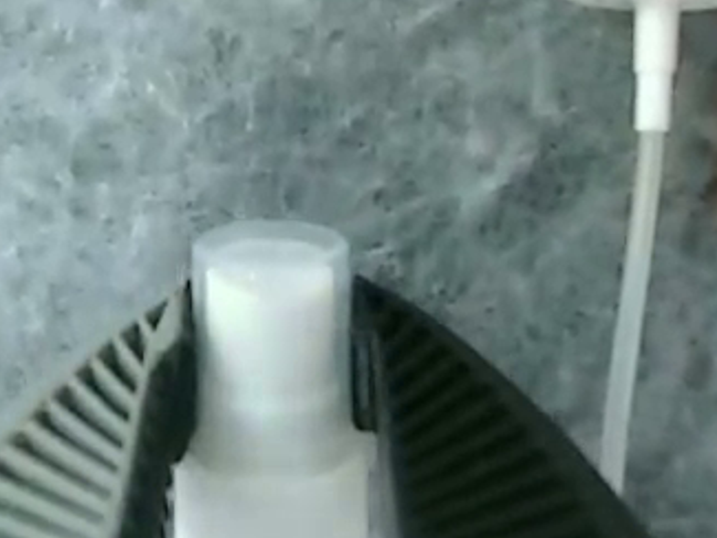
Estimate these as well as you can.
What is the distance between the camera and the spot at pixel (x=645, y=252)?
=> It's roughly 135 mm from the lens.
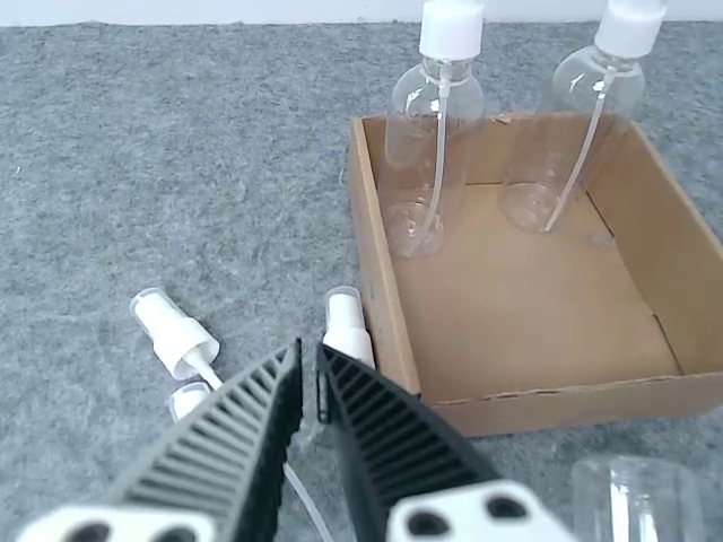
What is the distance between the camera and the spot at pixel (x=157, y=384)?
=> It's roughly 246 mm from the lens.
